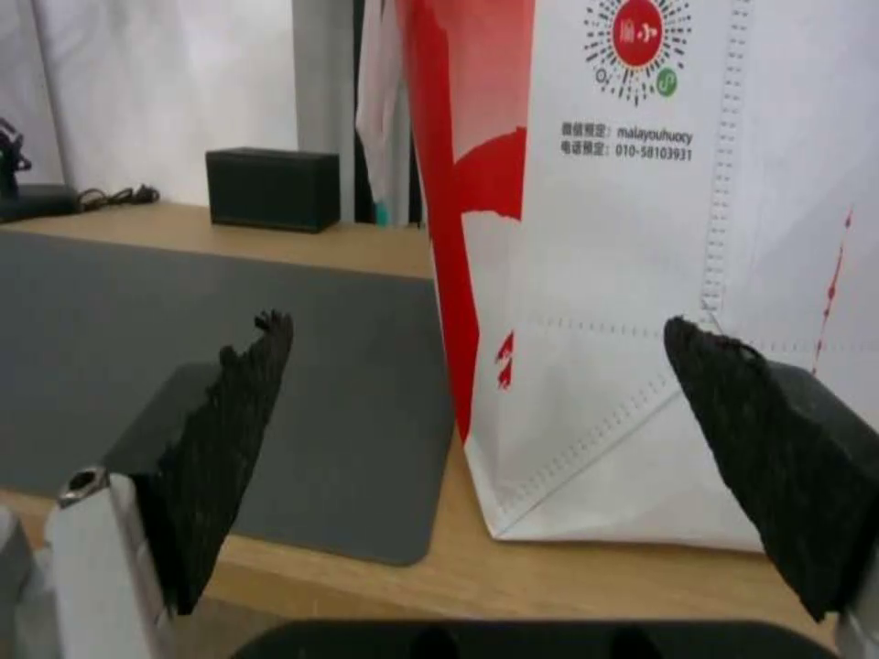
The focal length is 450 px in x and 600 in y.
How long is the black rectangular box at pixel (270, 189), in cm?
It's 22.7 centimetres long.
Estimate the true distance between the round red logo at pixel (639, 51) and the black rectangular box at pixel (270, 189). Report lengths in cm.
70.0 centimetres or so.
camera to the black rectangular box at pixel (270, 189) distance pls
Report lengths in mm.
It's 771 millimetres away.
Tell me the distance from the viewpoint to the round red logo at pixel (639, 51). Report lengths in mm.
191 millimetres from the camera.
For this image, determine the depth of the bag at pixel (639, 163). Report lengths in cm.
Roughly 19.8 centimetres from the viewpoint.
